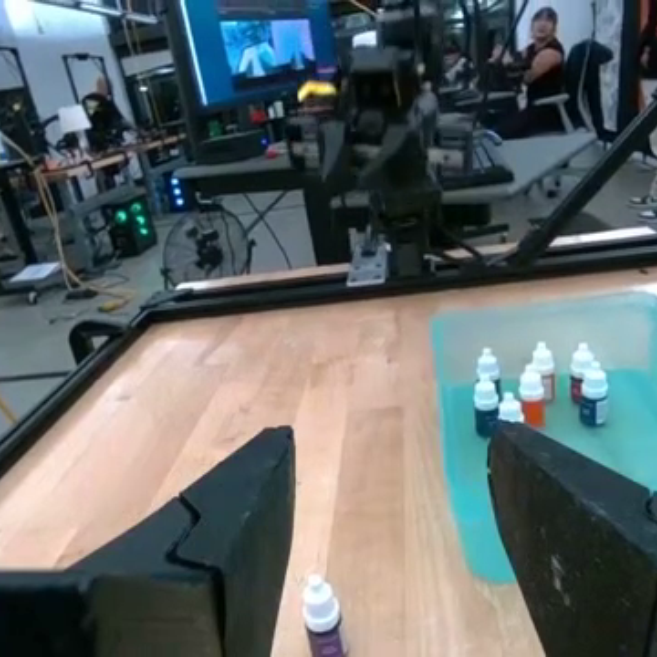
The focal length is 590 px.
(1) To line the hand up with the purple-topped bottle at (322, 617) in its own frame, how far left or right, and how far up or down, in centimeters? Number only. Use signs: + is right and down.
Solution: -1.5, 16.7
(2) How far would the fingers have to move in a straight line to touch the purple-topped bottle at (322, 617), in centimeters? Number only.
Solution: 20.7
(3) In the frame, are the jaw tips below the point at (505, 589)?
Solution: no
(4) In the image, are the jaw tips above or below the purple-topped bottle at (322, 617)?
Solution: above
